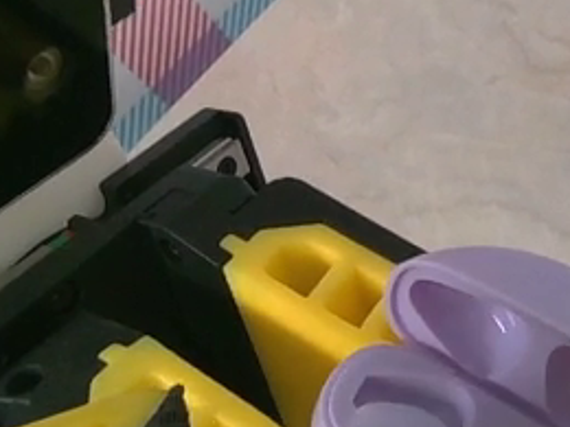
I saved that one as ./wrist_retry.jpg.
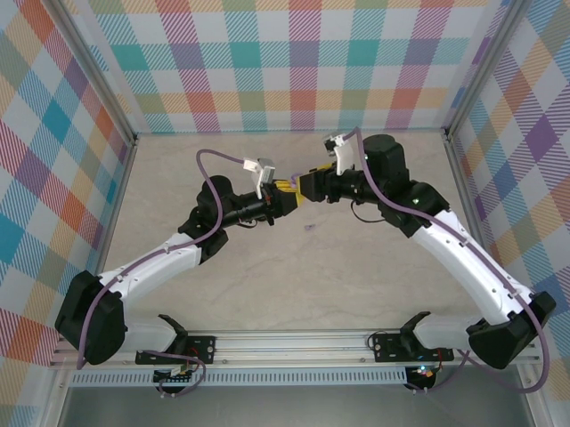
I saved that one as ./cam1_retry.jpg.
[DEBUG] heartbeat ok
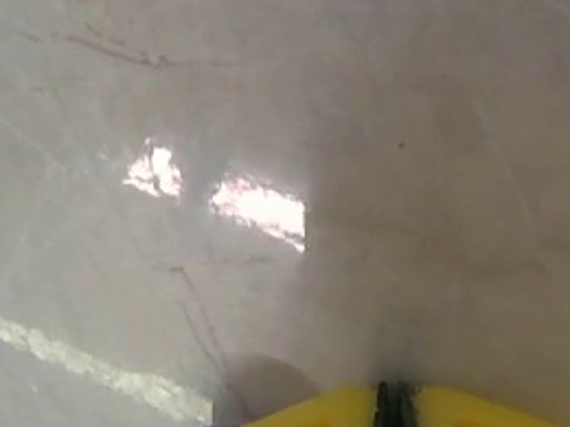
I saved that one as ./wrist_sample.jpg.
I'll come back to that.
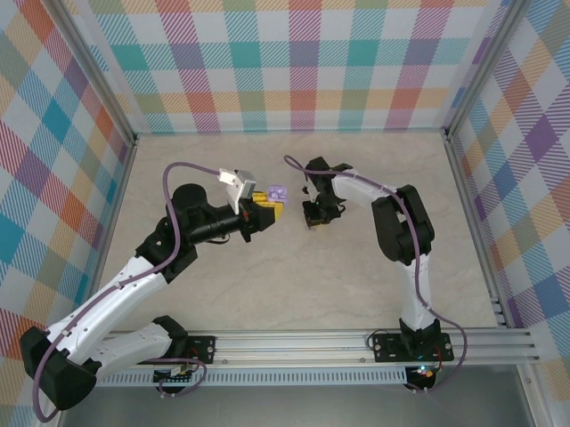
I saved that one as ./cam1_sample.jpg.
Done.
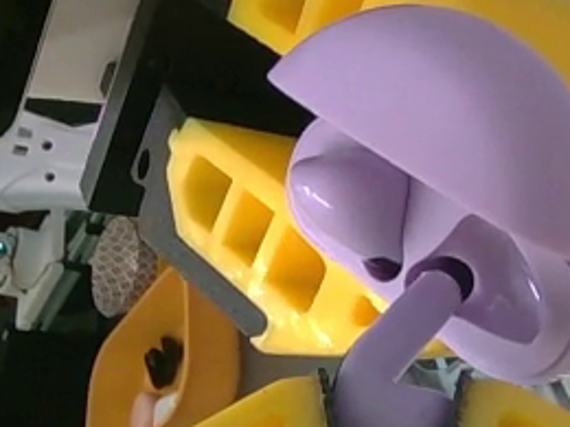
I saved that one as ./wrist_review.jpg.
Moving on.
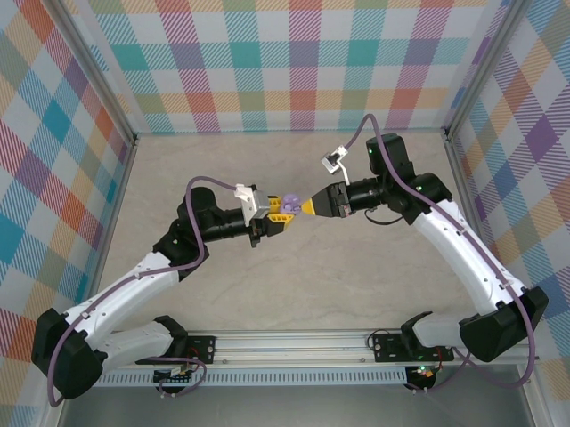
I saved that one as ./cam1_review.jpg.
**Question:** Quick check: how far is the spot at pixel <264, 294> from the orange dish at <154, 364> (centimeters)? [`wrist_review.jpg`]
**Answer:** I get 85 centimeters.

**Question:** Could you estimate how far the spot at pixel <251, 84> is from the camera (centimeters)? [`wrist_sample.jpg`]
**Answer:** Depth: 8 centimeters.

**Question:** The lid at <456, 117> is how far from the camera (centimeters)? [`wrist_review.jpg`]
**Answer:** It's about 9 centimeters away.

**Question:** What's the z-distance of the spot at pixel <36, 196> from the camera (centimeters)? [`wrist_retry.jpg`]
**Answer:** It's 16 centimeters away.

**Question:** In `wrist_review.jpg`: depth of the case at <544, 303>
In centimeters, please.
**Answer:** 10 centimeters.

